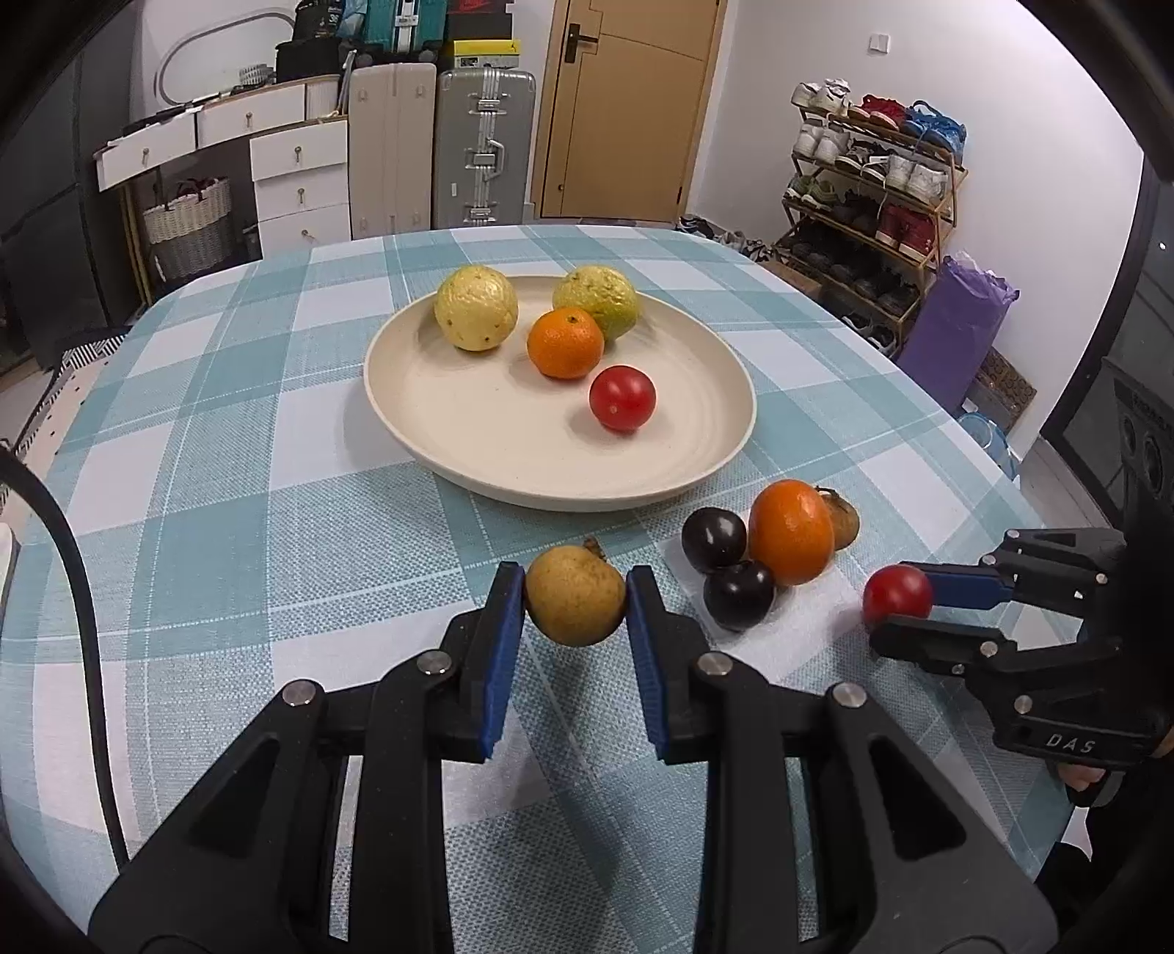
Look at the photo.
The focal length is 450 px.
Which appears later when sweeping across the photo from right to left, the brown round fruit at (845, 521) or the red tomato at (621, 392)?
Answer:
the red tomato
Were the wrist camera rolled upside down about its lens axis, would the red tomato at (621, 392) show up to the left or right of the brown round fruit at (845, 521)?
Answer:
right
